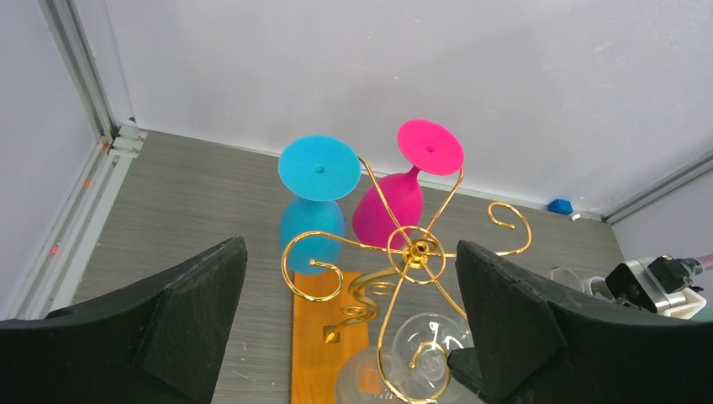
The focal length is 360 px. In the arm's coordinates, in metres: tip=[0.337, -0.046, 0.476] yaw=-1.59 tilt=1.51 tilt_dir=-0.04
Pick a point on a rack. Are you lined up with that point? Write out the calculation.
Rack: at (416, 251)
Spot straight below the gripper: (258, 402)
Offset right in the image ≈ 0.097 m
Offset up in the image ≈ 0.079 m
Image right, in the arm's axes = (cos(yaw), sin(yaw)) = (cos(-1.59), sin(-1.59)) = (-0.019, -1.000)
Image up, in the arm's axes = (-sin(yaw), cos(yaw)) = (1.000, -0.019)
Move = offset right · image right + offset up · image up = 0.097 · (-0.019, -1.000) + 0.079 · (1.000, -0.019) = (0.077, -0.099) m
New position = tip + move = (0.337, -0.046) + (0.077, -0.099) = (0.414, -0.145) m
Distance to move = √(0.077² + (-0.099)²) = 0.125 m
Lined up (within 0.02 m)? 0.125 ≥ 0.02, so no
